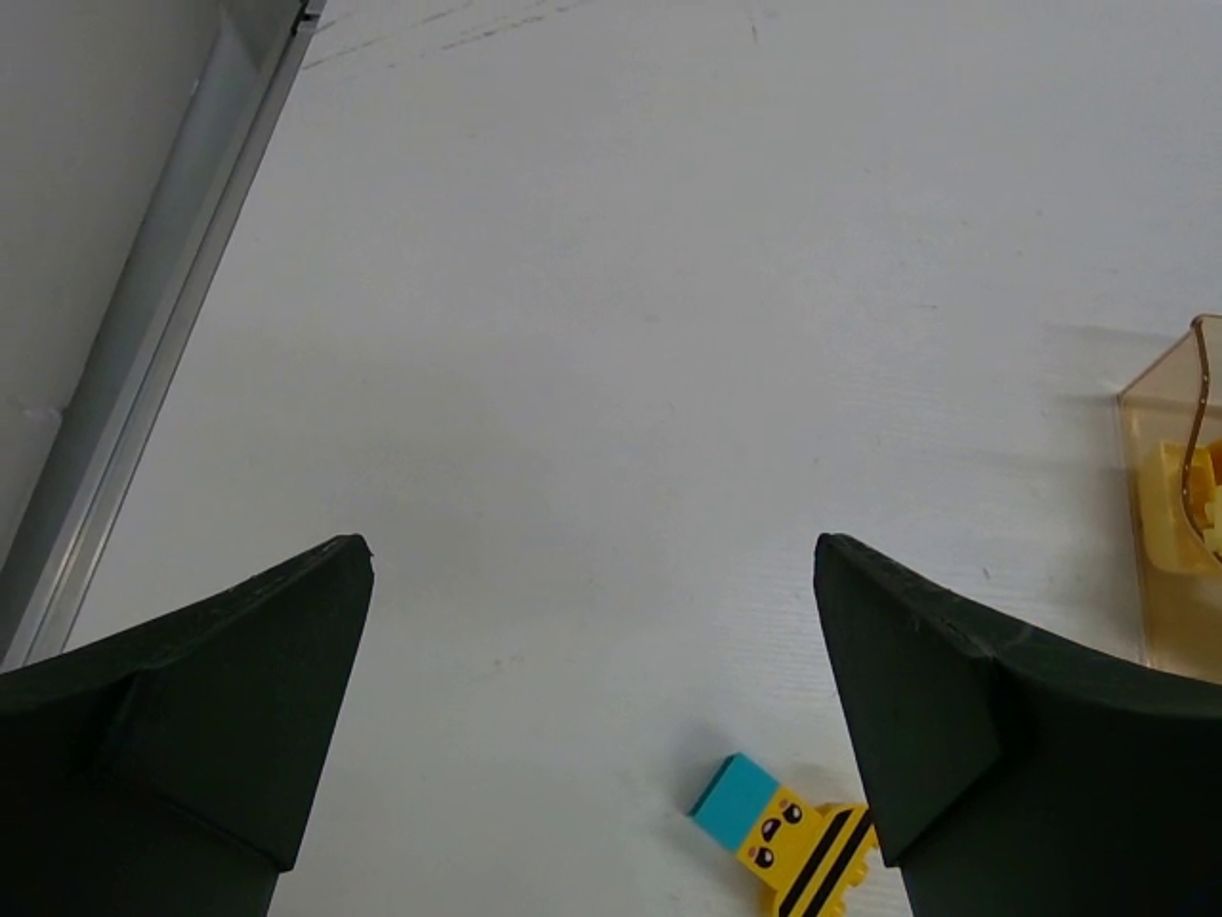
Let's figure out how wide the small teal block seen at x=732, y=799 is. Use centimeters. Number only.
2.1

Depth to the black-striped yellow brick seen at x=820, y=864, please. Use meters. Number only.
0.271

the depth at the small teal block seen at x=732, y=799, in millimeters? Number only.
280

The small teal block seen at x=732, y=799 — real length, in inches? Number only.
1.2

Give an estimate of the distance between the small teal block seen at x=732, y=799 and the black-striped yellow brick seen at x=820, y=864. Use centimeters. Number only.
3.8

